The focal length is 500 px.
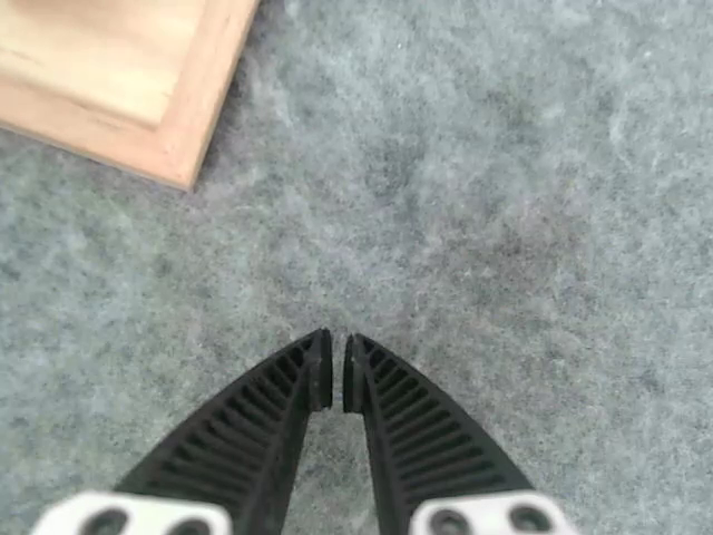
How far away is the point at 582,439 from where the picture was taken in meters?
0.156

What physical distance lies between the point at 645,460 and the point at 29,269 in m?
0.185

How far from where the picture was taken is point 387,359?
0.117 meters

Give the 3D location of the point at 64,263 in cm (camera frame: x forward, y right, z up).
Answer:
(12.3, -6.9, -0.1)

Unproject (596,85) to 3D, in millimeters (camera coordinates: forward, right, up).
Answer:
(158, 76, 55)

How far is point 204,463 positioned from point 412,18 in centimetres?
12.6

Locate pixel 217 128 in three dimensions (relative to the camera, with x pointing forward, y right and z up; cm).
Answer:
(13.2, -3.4, 3.4)

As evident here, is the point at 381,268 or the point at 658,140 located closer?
the point at 381,268

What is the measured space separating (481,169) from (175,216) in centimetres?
8.7

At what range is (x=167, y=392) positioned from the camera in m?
0.128

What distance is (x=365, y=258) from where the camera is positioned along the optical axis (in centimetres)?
14.0

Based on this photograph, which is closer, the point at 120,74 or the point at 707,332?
the point at 120,74

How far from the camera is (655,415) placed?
6.37 inches

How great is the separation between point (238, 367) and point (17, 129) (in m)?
0.077

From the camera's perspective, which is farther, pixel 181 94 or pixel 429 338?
pixel 429 338

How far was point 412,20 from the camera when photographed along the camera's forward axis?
14.5 centimetres

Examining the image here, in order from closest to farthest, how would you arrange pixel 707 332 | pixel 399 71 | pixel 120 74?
pixel 120 74
pixel 399 71
pixel 707 332

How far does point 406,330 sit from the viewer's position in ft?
0.467

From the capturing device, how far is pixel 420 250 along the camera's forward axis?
0.143 m

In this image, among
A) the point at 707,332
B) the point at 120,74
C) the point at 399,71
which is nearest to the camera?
the point at 120,74

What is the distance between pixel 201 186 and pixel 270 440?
0.068m

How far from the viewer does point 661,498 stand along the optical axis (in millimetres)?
161
